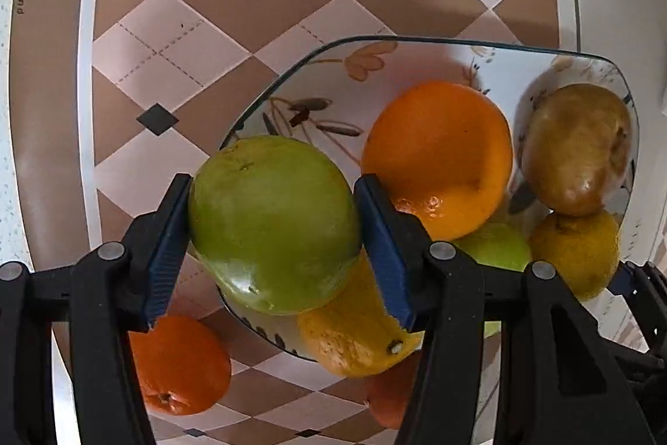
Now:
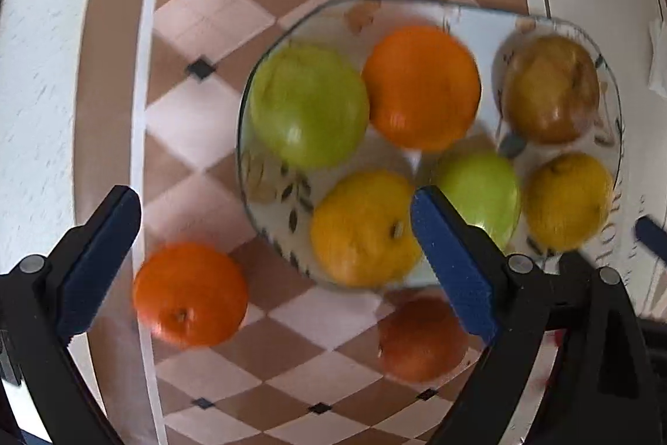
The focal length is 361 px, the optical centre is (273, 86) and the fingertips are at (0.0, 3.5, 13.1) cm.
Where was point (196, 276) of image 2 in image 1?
[175, 359]
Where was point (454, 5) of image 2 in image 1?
[488, 45]
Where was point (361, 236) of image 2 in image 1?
[353, 351]
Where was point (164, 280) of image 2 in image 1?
[143, 364]
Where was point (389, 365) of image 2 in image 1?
[379, 416]
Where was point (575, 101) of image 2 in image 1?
[609, 173]
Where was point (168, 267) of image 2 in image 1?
[144, 351]
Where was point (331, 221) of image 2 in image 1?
[320, 331]
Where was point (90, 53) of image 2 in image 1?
[21, 95]
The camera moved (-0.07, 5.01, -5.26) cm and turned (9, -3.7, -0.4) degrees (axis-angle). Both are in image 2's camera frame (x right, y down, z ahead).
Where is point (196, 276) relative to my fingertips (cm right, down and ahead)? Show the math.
Same point in image 1: (175, 359)
Lens distortion: too large to triangulate
Depth ~ 15.8 cm
Right of the camera ~ -3.8 cm
Down from the camera ~ 9.4 cm
Offset = (right, down, depth) - fingertips = (-3.8, 9.4, 15.8) - (0.0, 3.5, 13.1) = (-3.8, 5.9, 2.7) cm
Between the fingers? no
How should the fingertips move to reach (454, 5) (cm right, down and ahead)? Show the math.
Same point in image 1: (488, 45)
Lens distortion: large, but it mostly cancels out here
Corrected for the turn = (488, 45) rotated by (-9, 3.7, 0.4) degrees = (520, 103)
Disparity in y = 103 - 5 = 98 px
Pixels from centre = 103 - 86 = 17 px
Depth = (focal length * move down - pixels from centre * move ahead) / disparity = (361 * 5.01 - 17 * (-5.26)) / 98 = (1808.61 - (-89.42)) / 98 = 1898.03 / 98 = 19.4 cm
Right of the camera ~ 10.9 cm
Down from the camera ~ -4.9 cm
Offset = (right, down, depth) - fingertips = (10.9, -4.9, 19.4) - (0.0, 3.5, 13.1) = (10.9, -8.4, 6.3) cm
Between the fingers? no
